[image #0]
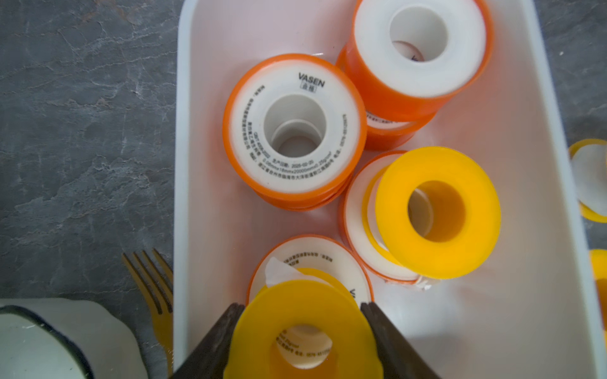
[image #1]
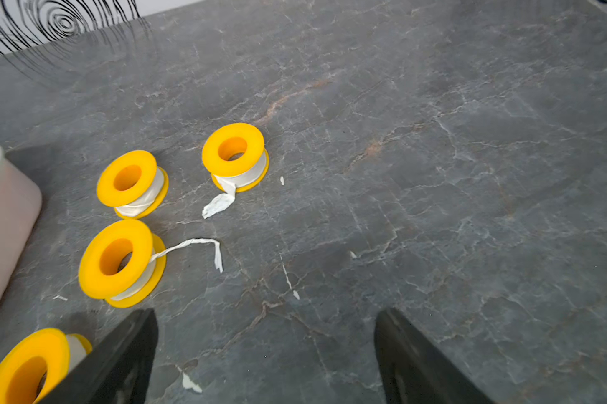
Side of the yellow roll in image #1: left.
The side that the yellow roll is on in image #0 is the right.
